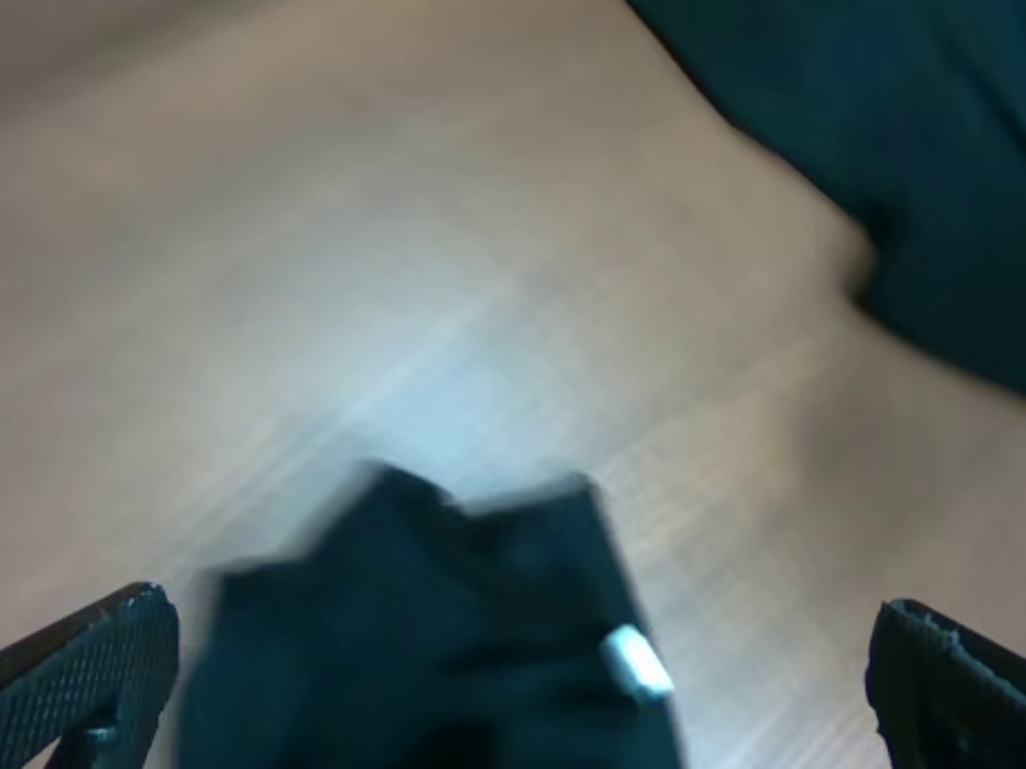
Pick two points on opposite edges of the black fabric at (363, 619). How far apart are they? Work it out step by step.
Real size ≈ 20.7 cm
Endpoints: (215, 619), (639, 619)
Size in pixels = 639 - 215 = 424 px
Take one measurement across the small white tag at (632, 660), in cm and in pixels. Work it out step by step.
Real size ≈ 3.8 cm
Endpoints: (615, 632), (655, 699)
Size in pixels = sqrt((655 - 615)^2 + (699 - 632)^2) = 78 px
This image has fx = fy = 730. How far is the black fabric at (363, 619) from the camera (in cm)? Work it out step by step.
Distance from the camera = focal length * real size / size in pixels = 730 * 20.7 / 424 = 35.6 cm
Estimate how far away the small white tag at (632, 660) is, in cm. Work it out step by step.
Distance from the camera = focal length * real size / size in pixels = 730 * 3.8 / 78 = 35.6 cm
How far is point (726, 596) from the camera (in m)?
0.40
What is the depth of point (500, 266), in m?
0.42
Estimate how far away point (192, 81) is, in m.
0.42
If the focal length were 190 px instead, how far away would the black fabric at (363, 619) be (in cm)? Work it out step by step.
Distance from the camera = focal length * real size / size in pixels = 190 * 20.7 / 424 = 9.3 cm
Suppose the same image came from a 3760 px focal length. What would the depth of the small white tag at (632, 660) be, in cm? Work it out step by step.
Distance from the camera = focal length * real size / size in pixels = 3760 * 3.8 / 78 = 183.2 cm
